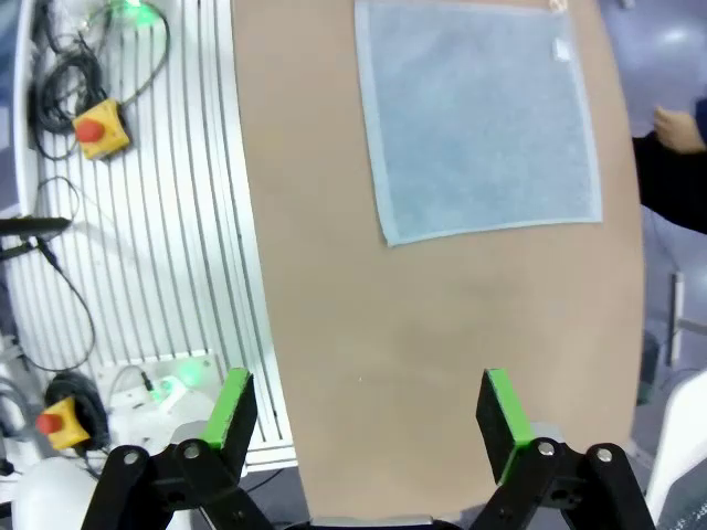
Q: Estimate the camera's range to the towel at (x=481, y=133). Answer in cm. Digits only.
A: 49.3
Q: Estimate the camera's range to the spot at (x=594, y=204). Answer in cm. Digits only.
A: 52.3
Q: Estimate the camera's range to the spot at (x=601, y=134). Answer in cm. Digits only.
A: 51.5
Q: Estimate the camera's range to the spot at (x=531, y=201). Answer in cm. Digits only.
A: 51.1
Q: Estimate the camera's range to the spot at (x=187, y=289). Answer in cm. Digits only.
A: 60.9
